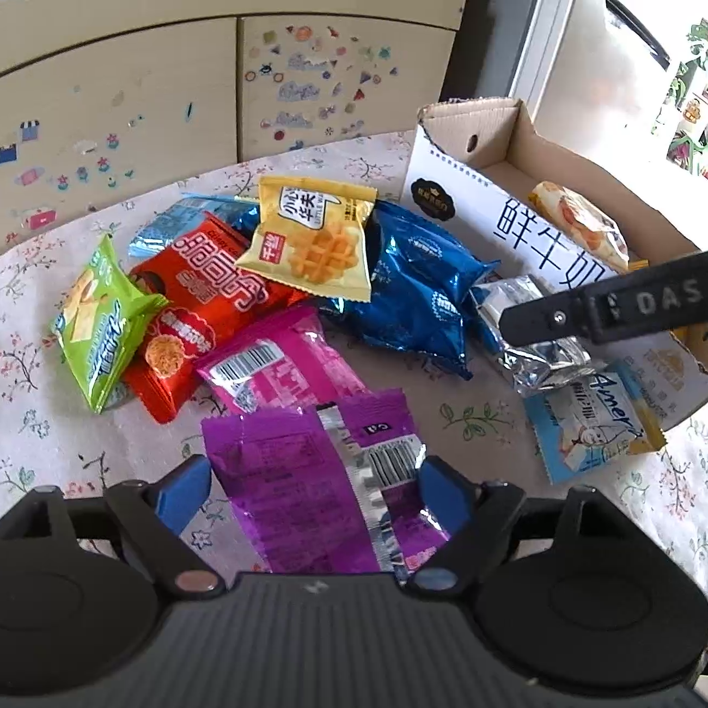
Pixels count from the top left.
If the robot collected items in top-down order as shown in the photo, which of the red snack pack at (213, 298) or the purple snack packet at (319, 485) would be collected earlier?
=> The red snack pack
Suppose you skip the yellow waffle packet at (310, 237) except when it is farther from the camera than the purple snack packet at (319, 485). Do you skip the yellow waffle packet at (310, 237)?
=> No
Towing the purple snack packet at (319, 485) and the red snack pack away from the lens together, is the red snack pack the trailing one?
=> No
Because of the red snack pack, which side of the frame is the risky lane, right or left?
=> Left
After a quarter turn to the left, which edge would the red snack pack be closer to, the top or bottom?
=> Bottom
